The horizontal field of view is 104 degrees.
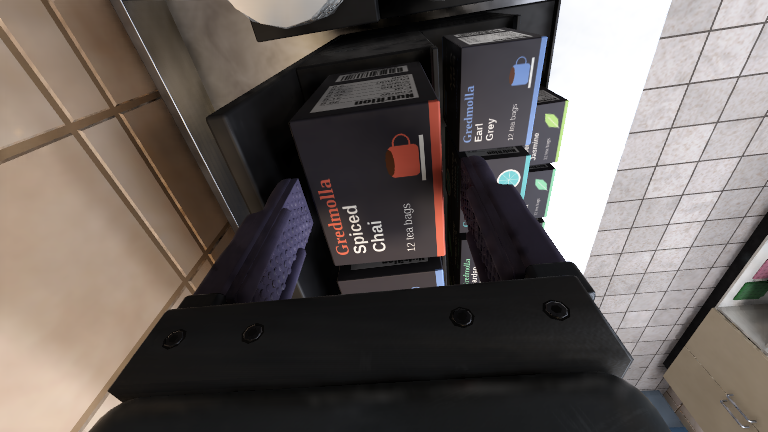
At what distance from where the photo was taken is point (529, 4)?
42.1 cm

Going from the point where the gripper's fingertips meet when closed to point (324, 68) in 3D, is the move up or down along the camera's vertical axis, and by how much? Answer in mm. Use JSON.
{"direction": "up", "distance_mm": 93}

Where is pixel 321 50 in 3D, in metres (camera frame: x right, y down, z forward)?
(-0.062, -0.165, 0.303)

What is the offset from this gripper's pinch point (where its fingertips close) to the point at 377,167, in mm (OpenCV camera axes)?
(-2, -11, -9)

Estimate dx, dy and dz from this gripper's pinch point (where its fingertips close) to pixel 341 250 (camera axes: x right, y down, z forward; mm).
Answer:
(-23, 32, 21)

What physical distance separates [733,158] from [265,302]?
2324mm

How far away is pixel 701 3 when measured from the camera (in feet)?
3.844

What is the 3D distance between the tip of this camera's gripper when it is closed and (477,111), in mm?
160

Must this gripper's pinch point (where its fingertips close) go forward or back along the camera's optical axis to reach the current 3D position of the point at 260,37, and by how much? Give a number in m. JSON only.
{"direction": "forward", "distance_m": 0.139}

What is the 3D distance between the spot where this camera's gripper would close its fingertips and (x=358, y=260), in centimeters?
4.7

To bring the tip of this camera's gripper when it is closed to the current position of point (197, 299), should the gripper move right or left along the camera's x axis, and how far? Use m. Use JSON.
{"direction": "left", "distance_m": 0.052}

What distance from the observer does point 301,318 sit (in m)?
0.065

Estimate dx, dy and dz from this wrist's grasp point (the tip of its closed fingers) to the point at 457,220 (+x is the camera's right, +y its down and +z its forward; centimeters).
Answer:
(8.4, 1.7, 19.1)

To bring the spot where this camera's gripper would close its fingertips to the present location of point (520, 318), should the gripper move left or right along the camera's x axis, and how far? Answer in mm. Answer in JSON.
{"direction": "right", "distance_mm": 27}

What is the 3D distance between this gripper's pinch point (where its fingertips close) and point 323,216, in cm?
3.4

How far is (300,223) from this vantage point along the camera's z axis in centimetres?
14.5

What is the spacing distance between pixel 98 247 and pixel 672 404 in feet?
13.793

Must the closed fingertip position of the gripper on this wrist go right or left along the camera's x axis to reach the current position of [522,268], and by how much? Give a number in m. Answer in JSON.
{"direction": "right", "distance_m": 0.038}

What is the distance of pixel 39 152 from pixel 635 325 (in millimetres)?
3135

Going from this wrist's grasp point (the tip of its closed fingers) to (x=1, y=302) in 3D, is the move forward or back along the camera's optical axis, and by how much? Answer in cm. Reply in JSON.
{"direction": "forward", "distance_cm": 9.5}
